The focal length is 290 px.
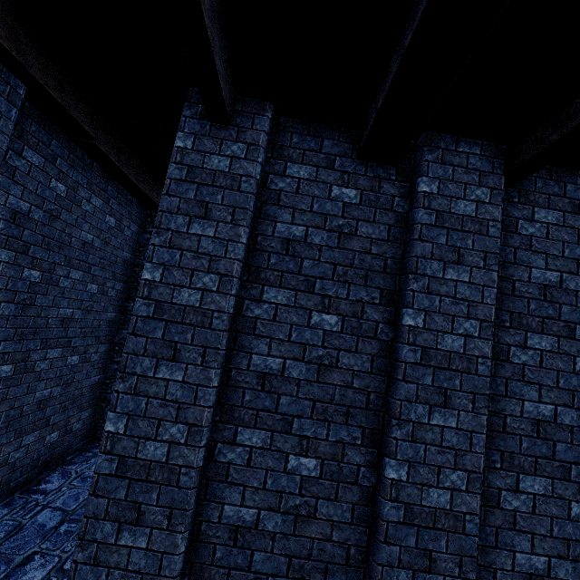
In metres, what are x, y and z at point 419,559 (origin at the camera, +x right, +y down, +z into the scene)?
(1.22, 2.54, 2.73)

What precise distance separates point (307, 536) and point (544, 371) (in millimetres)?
3085

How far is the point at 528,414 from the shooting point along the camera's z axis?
3.14 metres

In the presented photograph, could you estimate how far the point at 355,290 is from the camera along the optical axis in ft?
10.7

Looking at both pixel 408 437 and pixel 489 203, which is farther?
pixel 489 203

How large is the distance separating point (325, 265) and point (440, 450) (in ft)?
7.21

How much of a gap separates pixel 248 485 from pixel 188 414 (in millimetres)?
968

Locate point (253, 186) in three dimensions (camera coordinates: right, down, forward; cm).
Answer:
(-40, -113, 317)

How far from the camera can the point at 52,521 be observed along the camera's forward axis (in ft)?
14.7

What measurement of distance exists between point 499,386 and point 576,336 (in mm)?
1090

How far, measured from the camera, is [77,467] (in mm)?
5996

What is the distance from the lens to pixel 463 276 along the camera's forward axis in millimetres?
3115

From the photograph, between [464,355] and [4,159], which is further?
[4,159]

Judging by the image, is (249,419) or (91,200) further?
(91,200)

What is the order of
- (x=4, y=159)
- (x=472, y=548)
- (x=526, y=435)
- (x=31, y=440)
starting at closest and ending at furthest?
(x=472, y=548) → (x=526, y=435) → (x=4, y=159) → (x=31, y=440)

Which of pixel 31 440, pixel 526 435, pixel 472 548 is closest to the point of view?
pixel 472 548

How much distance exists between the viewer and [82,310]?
593cm

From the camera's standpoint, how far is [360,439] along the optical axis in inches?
120

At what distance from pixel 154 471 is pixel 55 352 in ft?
13.4

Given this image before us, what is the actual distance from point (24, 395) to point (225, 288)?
15.0ft

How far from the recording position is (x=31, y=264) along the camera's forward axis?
4.56m

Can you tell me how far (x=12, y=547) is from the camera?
391cm

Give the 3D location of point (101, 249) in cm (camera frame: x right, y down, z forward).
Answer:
(-401, -86, 619)
